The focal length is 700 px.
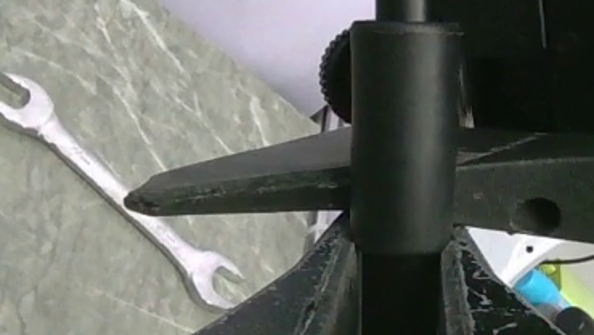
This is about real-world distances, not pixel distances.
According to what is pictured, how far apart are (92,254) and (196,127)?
174 millimetres

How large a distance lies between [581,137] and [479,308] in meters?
0.06

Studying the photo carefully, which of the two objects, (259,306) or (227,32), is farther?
(227,32)

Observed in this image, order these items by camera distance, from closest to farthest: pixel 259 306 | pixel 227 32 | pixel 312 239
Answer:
pixel 259 306
pixel 312 239
pixel 227 32

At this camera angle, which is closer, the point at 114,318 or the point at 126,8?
the point at 114,318

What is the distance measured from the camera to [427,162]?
114 millimetres

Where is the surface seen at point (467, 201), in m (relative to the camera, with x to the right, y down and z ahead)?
(0.034, 0.007, 0.134)

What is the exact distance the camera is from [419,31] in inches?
4.29

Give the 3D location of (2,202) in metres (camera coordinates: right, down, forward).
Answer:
(-0.175, 0.021, 0.466)

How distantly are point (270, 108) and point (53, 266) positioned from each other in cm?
30.9

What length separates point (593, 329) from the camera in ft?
2.47

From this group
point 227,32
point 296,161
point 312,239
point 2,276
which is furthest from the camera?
point 227,32

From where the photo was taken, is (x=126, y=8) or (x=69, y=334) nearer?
(x=69, y=334)

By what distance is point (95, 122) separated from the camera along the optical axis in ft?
1.81

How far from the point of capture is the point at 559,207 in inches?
5.10

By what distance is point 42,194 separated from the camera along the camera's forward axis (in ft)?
1.60

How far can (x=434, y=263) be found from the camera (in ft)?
0.39

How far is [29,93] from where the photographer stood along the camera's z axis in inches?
20.46

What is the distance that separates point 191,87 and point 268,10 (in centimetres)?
13.1

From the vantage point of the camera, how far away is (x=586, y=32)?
0.453 ft

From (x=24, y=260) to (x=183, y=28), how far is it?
31.1cm

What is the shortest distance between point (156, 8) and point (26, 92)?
0.20m

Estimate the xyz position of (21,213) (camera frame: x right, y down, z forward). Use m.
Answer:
(-0.166, 0.028, 0.470)
